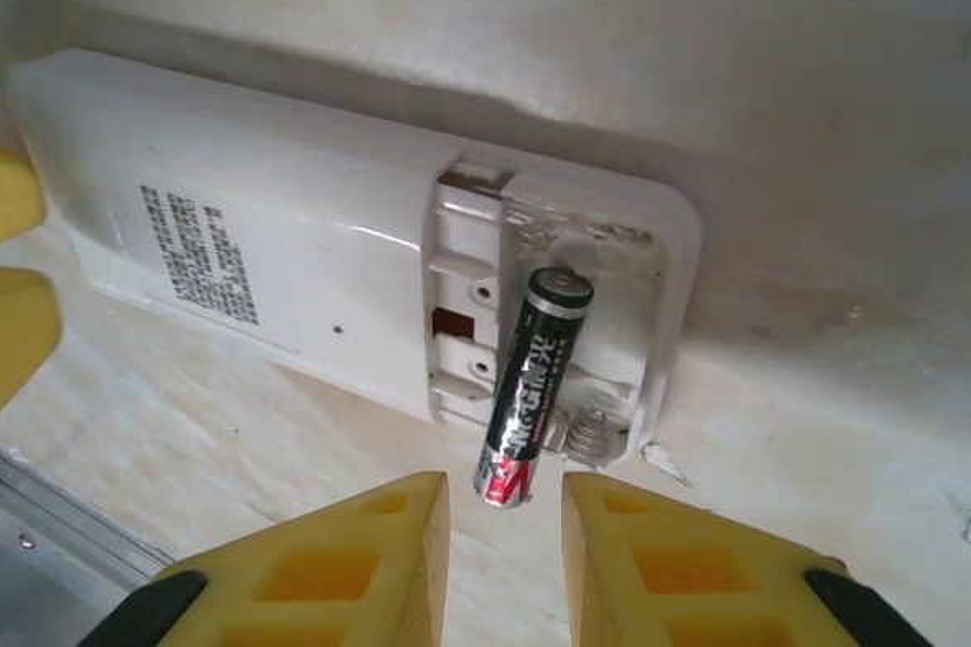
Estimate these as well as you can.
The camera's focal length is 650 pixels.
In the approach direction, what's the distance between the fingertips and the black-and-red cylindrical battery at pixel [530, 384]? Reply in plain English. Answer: Counting only the direction the gripper points, the black-and-red cylindrical battery at pixel [530, 384] is ahead of the jaw tips by 13 millimetres.
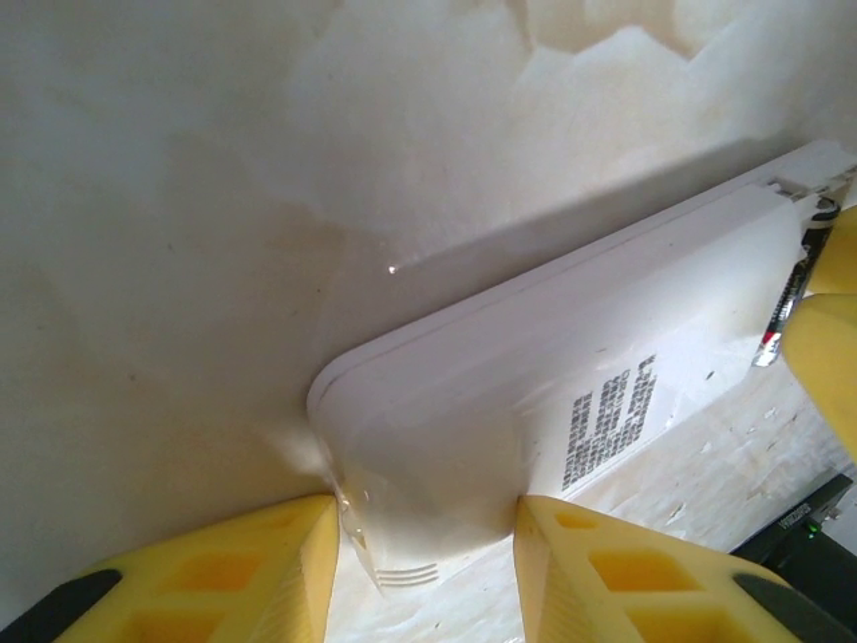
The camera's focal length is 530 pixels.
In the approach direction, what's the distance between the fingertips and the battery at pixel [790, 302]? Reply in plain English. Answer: Counting only the direction the gripper points, the battery at pixel [790, 302] is ahead of the jaw tips by 35 millimetres.
